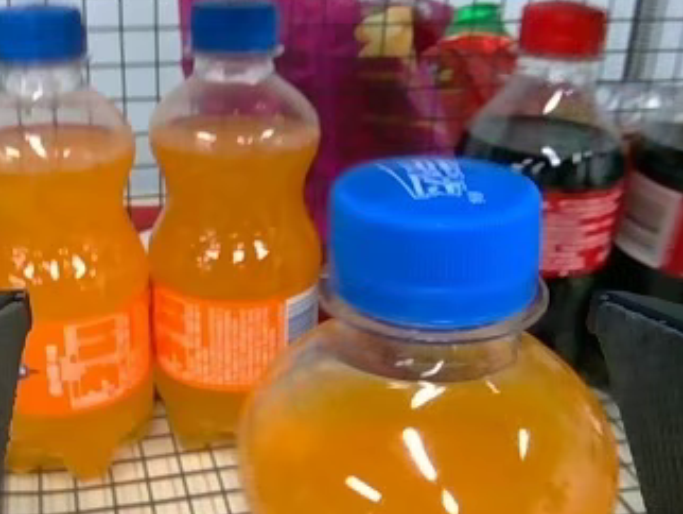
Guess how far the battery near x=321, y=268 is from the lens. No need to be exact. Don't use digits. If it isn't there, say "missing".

missing

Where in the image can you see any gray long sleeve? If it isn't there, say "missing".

missing

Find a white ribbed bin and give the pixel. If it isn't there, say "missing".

missing

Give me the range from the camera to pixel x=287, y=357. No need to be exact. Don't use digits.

thirteen centimetres

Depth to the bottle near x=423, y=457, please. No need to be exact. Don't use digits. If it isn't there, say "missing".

twelve centimetres

